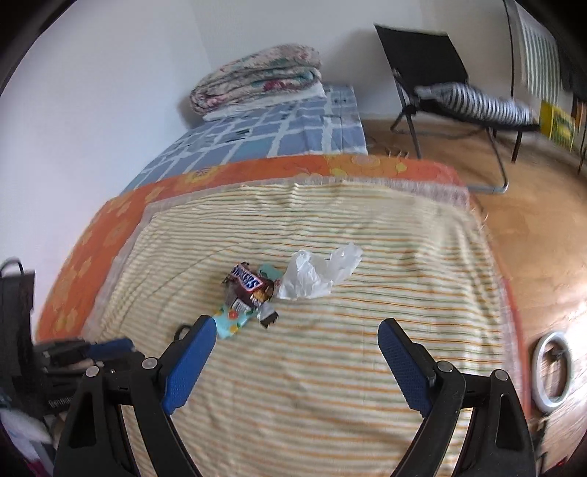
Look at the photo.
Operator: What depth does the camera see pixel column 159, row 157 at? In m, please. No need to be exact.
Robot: The depth is 0.90 metres.
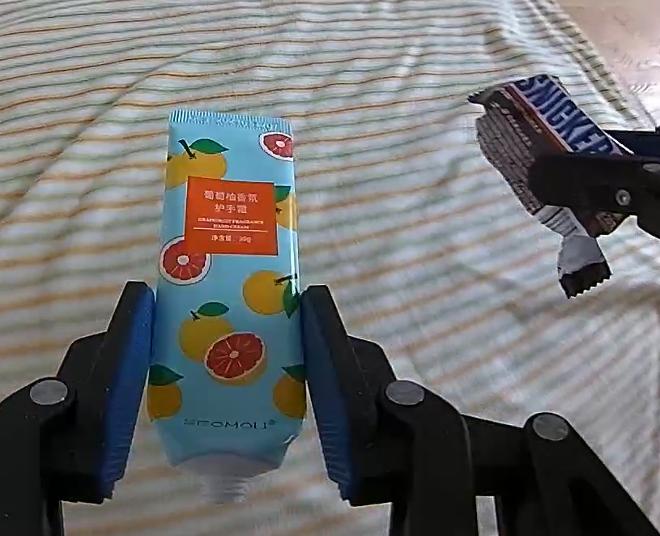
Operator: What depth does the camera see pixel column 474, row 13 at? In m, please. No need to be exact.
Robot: The depth is 0.33 metres.
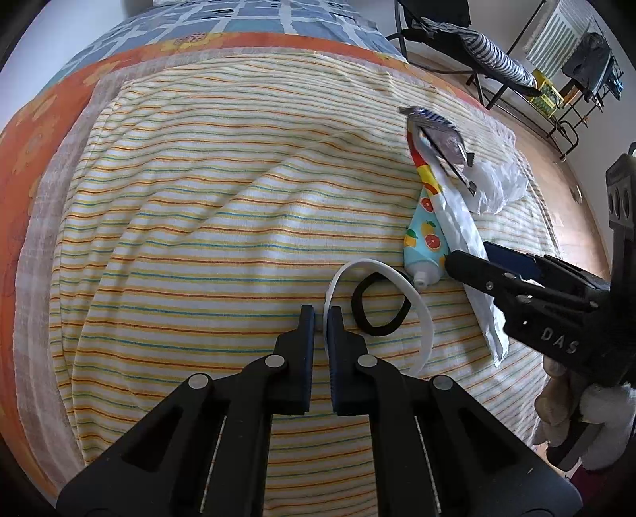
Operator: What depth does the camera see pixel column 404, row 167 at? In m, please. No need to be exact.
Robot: The depth is 0.18 metres.
